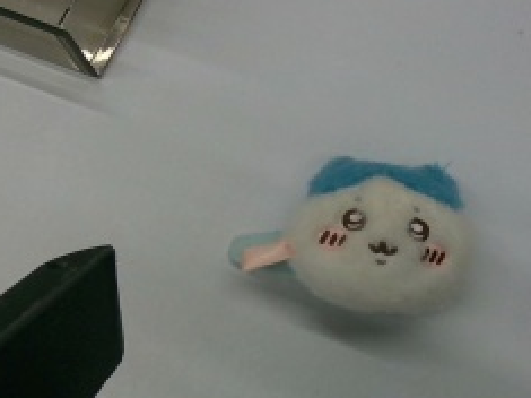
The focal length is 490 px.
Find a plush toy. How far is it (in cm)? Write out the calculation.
Position in the image: (369, 245)
Edges: (344, 306), (356, 161)
Size in the image = sqrt((356 - 344)**2 + (306 - 161)**2) = 145 px
Real size ~ 4.8 cm
Depth = focal length * real size / size in the image = 490 * 4.8 / 145 = 16.2 cm
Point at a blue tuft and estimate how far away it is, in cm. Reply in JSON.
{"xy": [346, 170], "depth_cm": 16.5}
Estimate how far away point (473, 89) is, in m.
0.213
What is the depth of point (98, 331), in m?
0.082
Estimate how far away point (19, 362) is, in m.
0.064
